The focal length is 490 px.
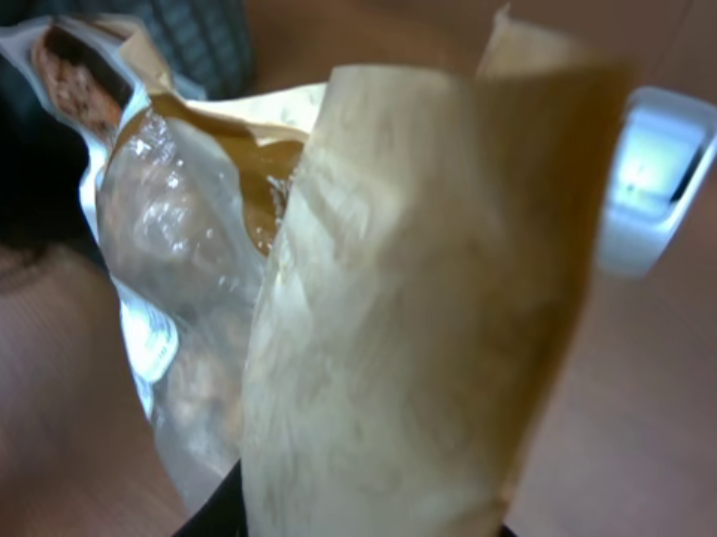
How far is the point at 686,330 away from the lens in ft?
1.321

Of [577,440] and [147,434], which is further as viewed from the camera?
[147,434]

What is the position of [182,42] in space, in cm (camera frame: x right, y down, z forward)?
(-17.6, -22.7, 48.2)

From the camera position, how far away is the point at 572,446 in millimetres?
376

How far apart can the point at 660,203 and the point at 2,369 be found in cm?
63.2

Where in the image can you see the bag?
(389, 300)

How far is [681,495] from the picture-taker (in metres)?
0.350

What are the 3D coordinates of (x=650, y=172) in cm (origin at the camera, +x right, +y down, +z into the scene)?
(23.8, -7.8, 39.3)

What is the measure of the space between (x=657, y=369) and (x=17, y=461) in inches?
22.30

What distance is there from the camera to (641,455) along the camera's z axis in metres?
0.366

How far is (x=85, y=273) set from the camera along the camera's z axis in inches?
20.63

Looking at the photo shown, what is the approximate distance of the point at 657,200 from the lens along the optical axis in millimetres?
387

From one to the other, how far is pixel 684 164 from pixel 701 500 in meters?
0.253

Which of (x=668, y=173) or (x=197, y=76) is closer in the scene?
(x=668, y=173)

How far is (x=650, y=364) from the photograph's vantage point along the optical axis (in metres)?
0.395

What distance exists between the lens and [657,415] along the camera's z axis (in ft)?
1.238

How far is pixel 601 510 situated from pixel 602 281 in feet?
0.619

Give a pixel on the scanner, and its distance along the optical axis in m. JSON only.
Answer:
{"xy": [657, 179], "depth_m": 0.390}

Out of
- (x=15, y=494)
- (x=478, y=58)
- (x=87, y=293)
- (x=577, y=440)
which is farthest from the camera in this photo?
(x=478, y=58)
